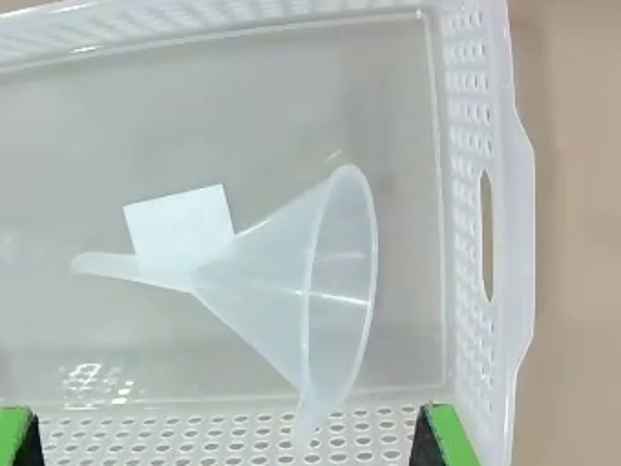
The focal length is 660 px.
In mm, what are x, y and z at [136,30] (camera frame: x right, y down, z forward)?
(-73, -88, 269)

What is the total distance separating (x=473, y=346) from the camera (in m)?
0.295

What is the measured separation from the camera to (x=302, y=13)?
0.282 meters

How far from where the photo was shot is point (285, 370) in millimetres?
328

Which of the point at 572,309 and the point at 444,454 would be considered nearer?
the point at 444,454

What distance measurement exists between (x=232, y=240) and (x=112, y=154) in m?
0.072

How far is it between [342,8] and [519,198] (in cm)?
11.2

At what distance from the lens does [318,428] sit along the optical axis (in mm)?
318

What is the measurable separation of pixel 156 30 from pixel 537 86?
0.590ft

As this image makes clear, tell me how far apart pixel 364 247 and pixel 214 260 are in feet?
0.239

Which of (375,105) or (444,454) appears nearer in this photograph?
(444,454)

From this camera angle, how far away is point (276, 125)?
305 millimetres

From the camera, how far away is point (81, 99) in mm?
301

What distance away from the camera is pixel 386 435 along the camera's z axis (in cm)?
30.8

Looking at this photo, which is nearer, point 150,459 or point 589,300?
point 150,459

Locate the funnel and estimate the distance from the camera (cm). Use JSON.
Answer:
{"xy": [304, 284], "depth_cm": 32.1}

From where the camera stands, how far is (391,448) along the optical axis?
298 millimetres

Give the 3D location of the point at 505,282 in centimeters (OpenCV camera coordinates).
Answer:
(7.7, 1.9, 25.4)
